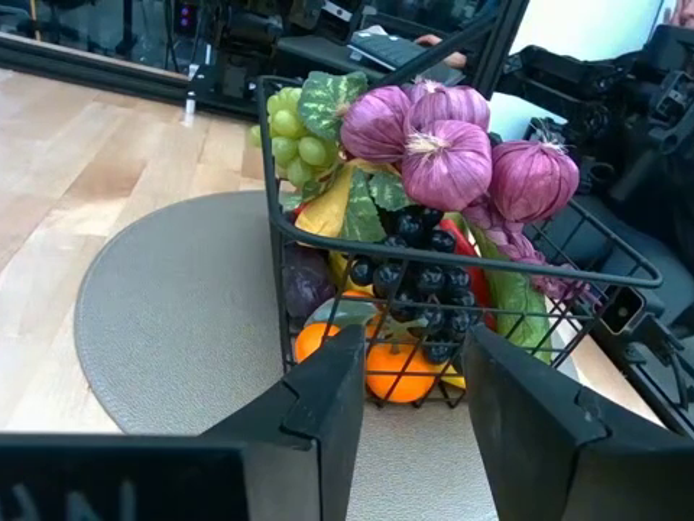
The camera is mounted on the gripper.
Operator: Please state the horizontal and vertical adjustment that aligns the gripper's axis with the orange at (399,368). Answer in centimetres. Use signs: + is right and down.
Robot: (0.5, 10.4)
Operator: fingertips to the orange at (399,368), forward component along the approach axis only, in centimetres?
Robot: 15.6
